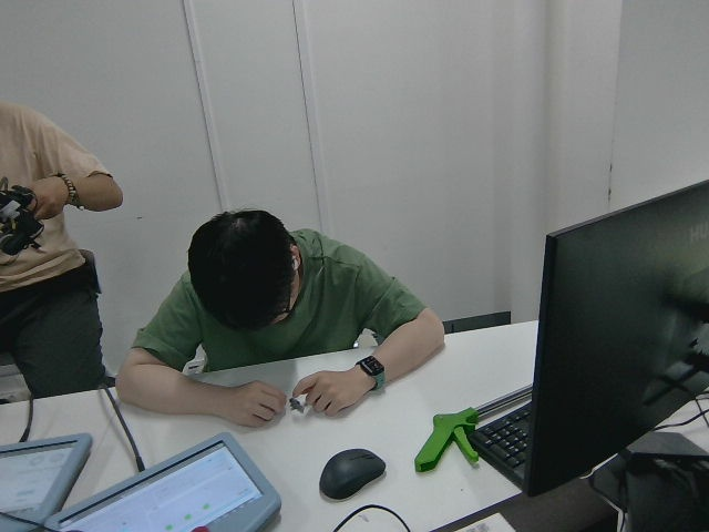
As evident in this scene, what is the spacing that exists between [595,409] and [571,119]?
1.577 m

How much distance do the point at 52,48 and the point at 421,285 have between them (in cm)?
183.5

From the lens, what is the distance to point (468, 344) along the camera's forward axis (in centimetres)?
115.6

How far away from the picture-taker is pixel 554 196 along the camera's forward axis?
2.079 meters

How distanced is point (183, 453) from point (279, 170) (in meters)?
1.551

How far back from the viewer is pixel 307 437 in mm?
914

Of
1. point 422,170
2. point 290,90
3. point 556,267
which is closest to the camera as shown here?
point 556,267

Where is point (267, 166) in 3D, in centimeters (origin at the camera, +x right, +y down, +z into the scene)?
(-38.1, -42.1, 221.3)

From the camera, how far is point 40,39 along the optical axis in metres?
1.916

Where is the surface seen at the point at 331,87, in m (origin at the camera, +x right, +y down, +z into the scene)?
(-0.101, -0.742, 2.143)

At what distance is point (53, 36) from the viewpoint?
1920 millimetres

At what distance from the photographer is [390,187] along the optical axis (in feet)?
7.644

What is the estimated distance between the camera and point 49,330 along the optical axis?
52.47 inches

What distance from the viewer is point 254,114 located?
7.002 ft

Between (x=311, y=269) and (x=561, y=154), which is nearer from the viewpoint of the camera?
(x=311, y=269)

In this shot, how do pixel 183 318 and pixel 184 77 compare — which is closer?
pixel 183 318

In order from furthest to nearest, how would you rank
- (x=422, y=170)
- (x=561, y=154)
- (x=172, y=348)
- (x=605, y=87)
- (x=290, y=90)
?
(x=422, y=170) → (x=290, y=90) → (x=561, y=154) → (x=605, y=87) → (x=172, y=348)

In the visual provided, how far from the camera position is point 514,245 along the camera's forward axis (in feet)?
7.183

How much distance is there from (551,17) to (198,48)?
134.1 cm

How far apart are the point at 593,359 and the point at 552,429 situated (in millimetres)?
86

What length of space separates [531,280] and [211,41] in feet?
5.412

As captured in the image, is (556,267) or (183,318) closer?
(556,267)

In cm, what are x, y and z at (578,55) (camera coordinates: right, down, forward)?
(77.8, -72.8, 178.6)
